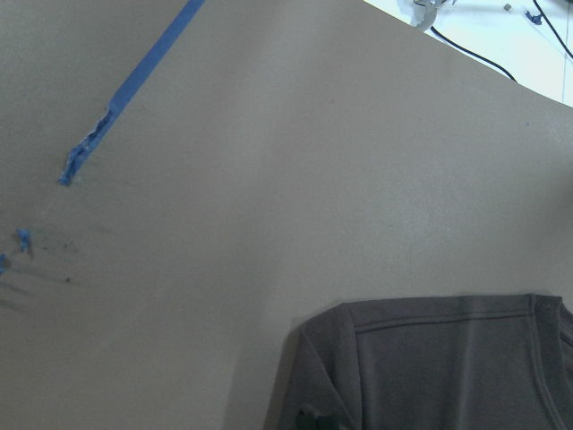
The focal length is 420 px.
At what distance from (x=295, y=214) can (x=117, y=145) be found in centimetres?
11.4

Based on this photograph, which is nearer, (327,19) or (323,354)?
(323,354)

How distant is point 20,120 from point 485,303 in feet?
1.005

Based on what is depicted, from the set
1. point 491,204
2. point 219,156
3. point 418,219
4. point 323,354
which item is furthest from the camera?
point 491,204

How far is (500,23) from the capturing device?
567 millimetres

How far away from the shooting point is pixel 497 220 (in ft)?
0.989

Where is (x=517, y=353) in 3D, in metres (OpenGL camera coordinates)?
(0.147, -0.087, -0.265)

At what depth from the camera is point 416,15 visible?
1.708 ft

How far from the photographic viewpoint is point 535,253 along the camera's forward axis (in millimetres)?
300

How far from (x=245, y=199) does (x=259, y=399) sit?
11.3 centimetres

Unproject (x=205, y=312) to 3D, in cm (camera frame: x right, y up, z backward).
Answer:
(-4.4, -5.1, -22.5)

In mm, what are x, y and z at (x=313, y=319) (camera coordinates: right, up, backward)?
(15, -59, -239)

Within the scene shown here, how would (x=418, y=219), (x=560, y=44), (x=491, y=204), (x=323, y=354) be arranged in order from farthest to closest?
(x=560, y=44) → (x=491, y=204) → (x=418, y=219) → (x=323, y=354)

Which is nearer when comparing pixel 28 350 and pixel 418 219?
pixel 28 350

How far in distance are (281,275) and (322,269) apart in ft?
0.086

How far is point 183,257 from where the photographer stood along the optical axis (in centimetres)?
23.2

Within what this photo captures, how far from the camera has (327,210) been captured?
268 mm

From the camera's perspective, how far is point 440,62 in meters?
0.348

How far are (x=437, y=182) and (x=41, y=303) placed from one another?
258 mm

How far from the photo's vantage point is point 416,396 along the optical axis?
237mm

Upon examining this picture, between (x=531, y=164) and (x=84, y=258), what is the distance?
1.078 ft

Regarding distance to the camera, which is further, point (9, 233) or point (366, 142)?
point (366, 142)

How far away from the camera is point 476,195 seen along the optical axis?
1.002 ft
